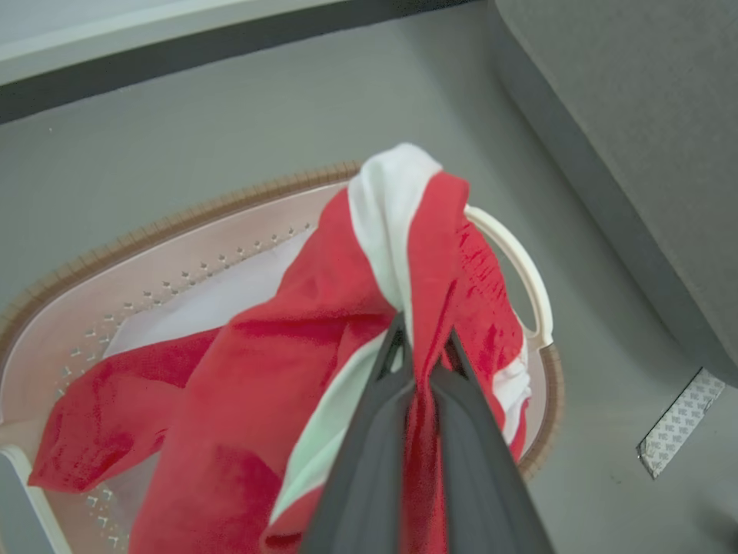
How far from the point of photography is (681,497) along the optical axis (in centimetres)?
37.8

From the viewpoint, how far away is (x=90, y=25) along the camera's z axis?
1.137ft

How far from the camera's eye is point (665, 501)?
0.37 metres

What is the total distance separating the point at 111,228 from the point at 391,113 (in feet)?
1.06

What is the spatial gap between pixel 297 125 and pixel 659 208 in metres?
0.39

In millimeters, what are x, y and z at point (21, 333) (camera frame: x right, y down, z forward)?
(-175, 29, 201)

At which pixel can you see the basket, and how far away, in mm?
(151,228), 224 mm

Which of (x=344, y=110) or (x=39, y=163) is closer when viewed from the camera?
(x=39, y=163)

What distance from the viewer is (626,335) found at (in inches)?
17.00

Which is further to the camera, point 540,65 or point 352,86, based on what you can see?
point 352,86

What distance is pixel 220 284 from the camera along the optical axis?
0.29 meters

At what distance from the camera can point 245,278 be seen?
290 millimetres

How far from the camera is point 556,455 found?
1.215ft

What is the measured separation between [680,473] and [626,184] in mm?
349

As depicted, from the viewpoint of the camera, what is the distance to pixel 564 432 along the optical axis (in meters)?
0.38

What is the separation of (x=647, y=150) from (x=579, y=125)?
7.6 centimetres

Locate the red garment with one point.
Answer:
[288,346]

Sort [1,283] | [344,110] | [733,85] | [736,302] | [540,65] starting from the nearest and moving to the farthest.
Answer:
1. [733,85]
2. [736,302]
3. [1,283]
4. [540,65]
5. [344,110]

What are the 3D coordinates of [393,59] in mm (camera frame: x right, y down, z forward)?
(32, -282, 494)
